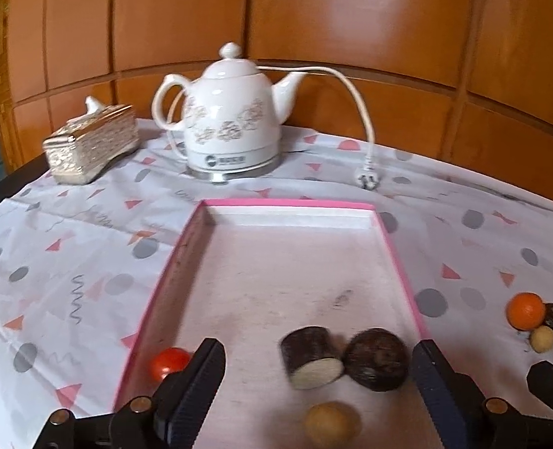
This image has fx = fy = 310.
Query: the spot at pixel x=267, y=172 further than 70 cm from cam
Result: no
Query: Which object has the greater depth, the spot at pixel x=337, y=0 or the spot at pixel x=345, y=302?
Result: the spot at pixel x=337, y=0
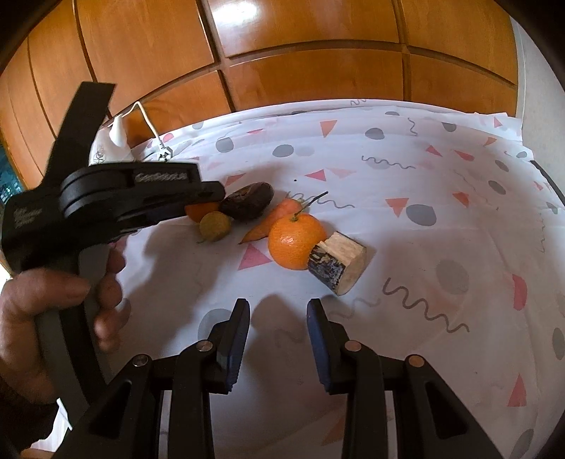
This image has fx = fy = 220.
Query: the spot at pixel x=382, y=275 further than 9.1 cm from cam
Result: yes
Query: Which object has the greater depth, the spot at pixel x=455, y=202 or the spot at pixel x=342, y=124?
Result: the spot at pixel x=342, y=124
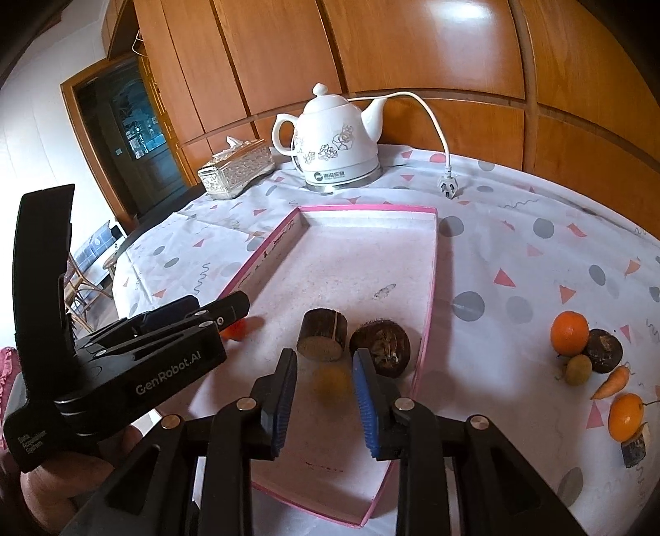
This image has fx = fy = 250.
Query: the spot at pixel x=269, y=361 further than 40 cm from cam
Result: no
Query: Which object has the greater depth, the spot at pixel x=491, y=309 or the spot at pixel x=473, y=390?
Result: the spot at pixel x=491, y=309
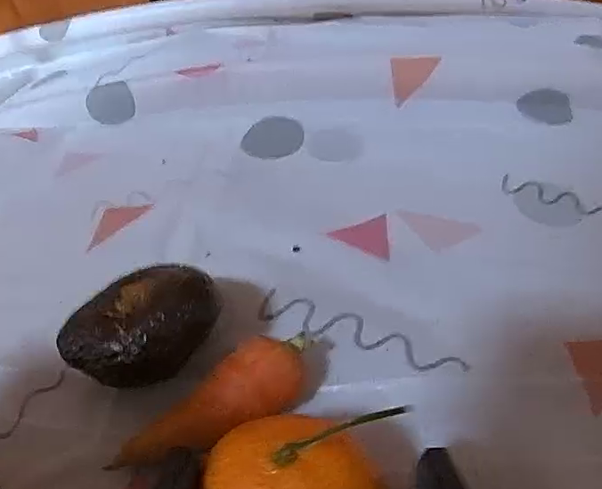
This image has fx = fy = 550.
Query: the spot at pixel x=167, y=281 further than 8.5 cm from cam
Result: yes
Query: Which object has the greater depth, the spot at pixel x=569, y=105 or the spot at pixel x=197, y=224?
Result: the spot at pixel x=569, y=105
